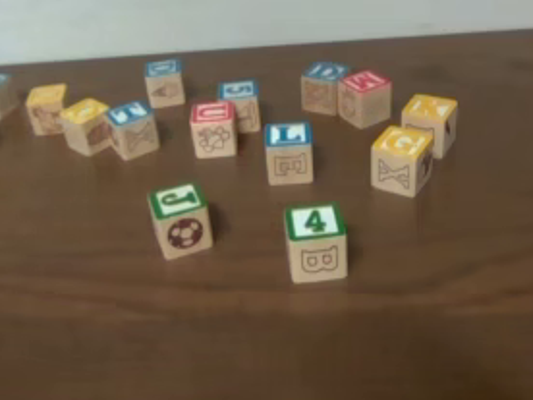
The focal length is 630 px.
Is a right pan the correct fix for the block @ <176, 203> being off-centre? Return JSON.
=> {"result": "no"}
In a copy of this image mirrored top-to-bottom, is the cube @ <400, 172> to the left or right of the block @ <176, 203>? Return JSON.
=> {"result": "right"}
